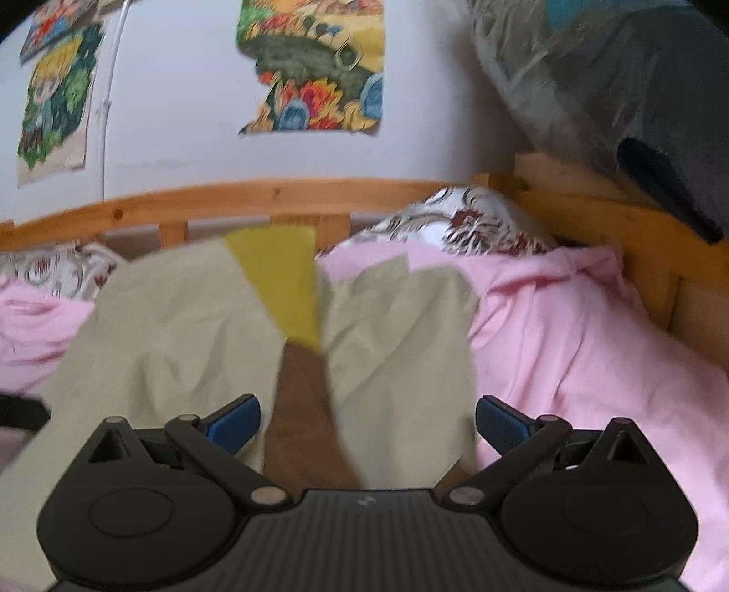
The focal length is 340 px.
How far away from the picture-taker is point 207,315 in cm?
18.7

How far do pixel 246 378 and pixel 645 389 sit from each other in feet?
0.854

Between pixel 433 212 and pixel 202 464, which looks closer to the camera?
pixel 202 464

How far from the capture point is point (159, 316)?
0.184m

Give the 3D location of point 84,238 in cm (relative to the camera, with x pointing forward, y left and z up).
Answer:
(42.2, 49.6, 14.0)

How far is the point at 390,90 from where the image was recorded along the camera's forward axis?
478 millimetres

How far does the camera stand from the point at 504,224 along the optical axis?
33.3cm

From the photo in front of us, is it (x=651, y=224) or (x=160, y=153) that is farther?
(x=160, y=153)

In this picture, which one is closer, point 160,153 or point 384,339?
point 384,339

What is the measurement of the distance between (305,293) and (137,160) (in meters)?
0.529

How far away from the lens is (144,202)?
427mm

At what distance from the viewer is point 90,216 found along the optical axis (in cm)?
41.4

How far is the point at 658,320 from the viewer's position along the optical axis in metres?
0.229

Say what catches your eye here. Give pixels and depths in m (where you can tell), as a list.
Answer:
- brown panel (305, 423)
- yellow panel (283, 283): 0.208 m

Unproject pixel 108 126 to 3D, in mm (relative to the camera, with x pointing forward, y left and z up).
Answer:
(417, 490, 363)

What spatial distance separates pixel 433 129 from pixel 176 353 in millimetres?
534

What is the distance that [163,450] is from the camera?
2.87 inches

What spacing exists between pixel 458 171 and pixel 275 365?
0.511m
